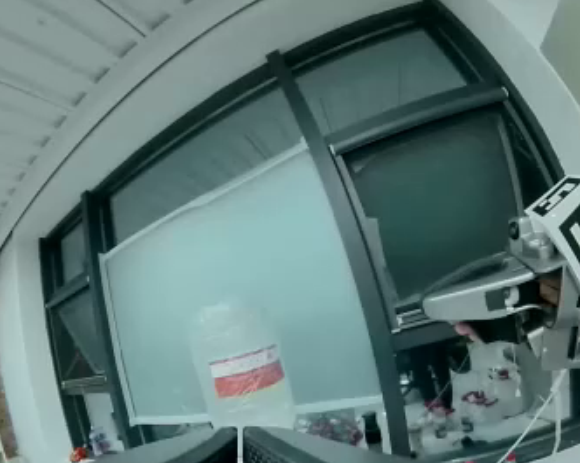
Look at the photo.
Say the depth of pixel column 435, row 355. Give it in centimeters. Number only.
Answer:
116.9
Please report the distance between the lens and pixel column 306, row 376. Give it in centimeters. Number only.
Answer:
111.7
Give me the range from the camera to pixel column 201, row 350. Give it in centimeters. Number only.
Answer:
61.7
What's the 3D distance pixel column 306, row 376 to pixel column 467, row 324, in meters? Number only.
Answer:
1.061
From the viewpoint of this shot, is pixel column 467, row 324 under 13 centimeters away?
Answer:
No
